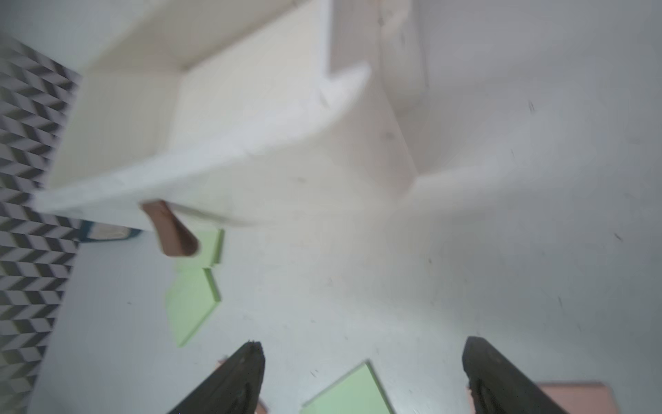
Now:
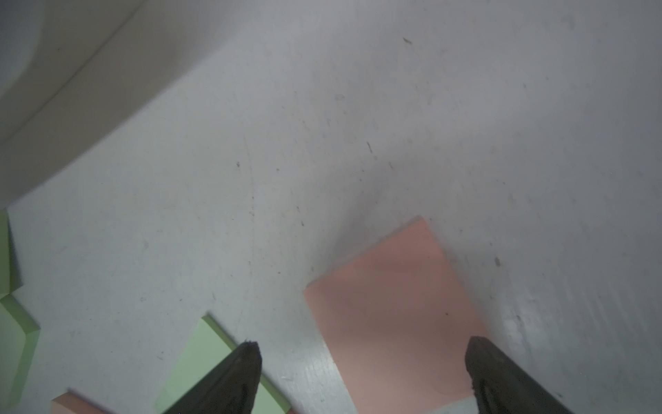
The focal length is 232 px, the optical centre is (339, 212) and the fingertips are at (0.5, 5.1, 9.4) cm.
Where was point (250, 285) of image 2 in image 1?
[414, 358]
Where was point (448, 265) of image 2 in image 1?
out of view
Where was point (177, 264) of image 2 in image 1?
[351, 309]
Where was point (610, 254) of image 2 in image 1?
out of view
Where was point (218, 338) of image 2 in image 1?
[375, 385]
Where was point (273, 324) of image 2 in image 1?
[429, 401]
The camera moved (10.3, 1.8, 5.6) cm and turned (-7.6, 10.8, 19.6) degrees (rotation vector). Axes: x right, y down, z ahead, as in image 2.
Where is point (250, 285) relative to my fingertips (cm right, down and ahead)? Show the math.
Match in image 1: (414, 358)
Lens distortion: small
Without the rotation = (414, 358) rotated by (7.6, -10.8, -19.6) degrees = (400, 290)
Parallax in x = 400 − 250 = 150 px
Pixels from centre = 400 − 339 = 61 px
Depth = (focal length × move right − pixels from centre × move ahead) ÷ parallax = (232 × 10.3 − 61 × 5.6) ÷ 150 = (2389.6 − 341.6) ÷ 150 = 2048 ÷ 150 = 13.7 cm
Right of the camera ≈ -5.3 cm
Down from the camera ≈ 4.0 cm
Offset = (right, down, depth) − fingertips = (-5.3, 4.0, 13.7) − (0.5, 5.1, 9.4) = (-5.8, -1.1, 4.3) cm
Between the fingers? no
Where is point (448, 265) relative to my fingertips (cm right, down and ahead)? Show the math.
Match in image 1: out of view, so can't triangulate
Depth by eye ≈ 11.0 cm
Right of the camera ≈ 5.2 cm
Down from the camera ≈ 2.3 cm
Offset = (right, down, depth) − fingertips = (5.2, 2.3, 11.0) − (0.5, 5.1, 9.4) = (4.7, -2.8, 1.6) cm
Between the fingers? no
